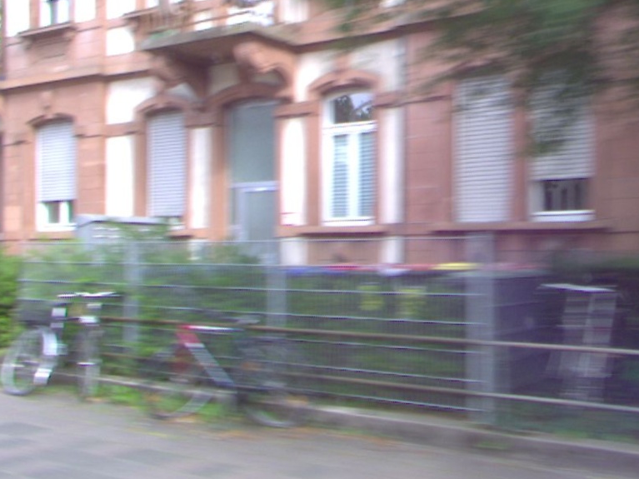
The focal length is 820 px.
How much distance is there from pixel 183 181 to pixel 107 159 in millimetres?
1790

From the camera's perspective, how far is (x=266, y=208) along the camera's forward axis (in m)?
14.1

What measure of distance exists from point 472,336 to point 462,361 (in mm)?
222

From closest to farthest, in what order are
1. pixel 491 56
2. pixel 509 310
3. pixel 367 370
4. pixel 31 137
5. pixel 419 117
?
pixel 491 56
pixel 509 310
pixel 367 370
pixel 419 117
pixel 31 137

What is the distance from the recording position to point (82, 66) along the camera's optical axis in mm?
16610

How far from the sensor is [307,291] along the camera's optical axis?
722 cm

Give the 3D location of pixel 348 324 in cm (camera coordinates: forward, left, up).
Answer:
(707, -26, -70)

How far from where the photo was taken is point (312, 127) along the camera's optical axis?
13107mm

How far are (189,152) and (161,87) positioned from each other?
130cm

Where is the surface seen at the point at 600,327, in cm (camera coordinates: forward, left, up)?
(617, -220, -68)

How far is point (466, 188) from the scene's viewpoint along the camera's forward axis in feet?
37.0

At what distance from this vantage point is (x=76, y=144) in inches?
674

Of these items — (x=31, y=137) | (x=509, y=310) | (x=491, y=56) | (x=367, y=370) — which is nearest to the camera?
(x=491, y=56)

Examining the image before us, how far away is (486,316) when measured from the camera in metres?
5.77

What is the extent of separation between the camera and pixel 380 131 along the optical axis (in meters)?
12.2

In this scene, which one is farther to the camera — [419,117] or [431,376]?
[419,117]

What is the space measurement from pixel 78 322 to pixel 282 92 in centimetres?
570

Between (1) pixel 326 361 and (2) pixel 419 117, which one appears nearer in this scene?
(1) pixel 326 361

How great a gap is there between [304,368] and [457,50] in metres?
2.66

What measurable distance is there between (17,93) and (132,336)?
10783 millimetres

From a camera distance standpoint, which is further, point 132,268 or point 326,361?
point 132,268

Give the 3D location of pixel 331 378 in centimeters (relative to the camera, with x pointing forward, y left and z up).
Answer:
(671, -11, -108)

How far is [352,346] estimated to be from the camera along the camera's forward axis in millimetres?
6787
